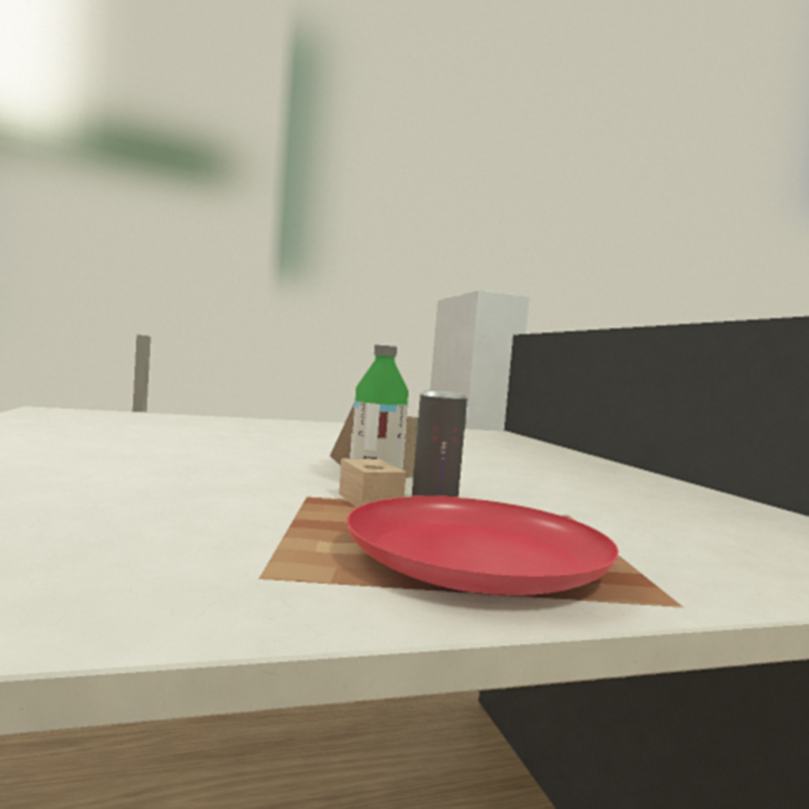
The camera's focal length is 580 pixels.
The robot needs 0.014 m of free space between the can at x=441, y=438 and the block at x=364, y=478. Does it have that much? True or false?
false
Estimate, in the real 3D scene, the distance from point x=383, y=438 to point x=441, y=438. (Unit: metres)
0.124
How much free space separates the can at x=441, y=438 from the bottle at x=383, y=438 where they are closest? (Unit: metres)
0.072
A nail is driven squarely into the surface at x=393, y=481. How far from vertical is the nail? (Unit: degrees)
90
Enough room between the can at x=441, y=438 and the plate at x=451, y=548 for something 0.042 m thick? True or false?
false
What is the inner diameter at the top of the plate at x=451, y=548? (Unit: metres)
0.221
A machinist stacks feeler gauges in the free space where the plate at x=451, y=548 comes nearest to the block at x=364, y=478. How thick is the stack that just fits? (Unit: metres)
0.053
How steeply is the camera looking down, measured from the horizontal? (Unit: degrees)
4
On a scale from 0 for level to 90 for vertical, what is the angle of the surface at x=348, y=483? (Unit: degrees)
90
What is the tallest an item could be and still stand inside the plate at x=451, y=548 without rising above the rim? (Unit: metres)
0.022
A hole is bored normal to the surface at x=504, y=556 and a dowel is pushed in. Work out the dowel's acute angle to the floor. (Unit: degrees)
90
